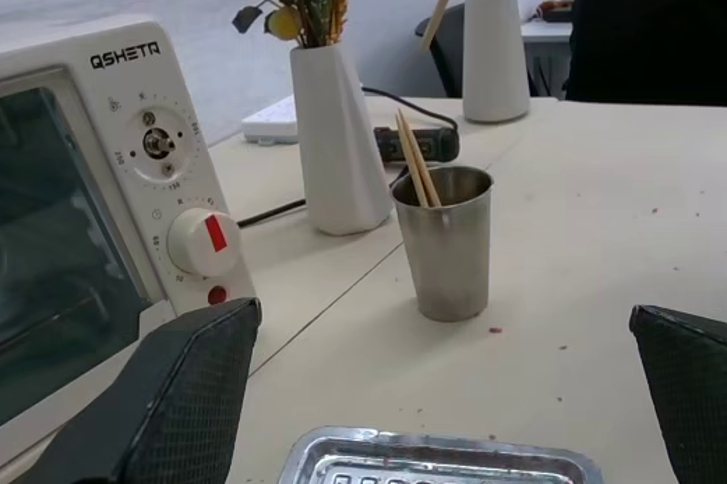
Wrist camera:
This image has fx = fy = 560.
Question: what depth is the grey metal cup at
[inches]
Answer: That's 13.5 inches.

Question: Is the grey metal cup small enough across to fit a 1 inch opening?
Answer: no

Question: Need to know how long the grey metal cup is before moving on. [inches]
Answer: Roughly 4.1 inches.

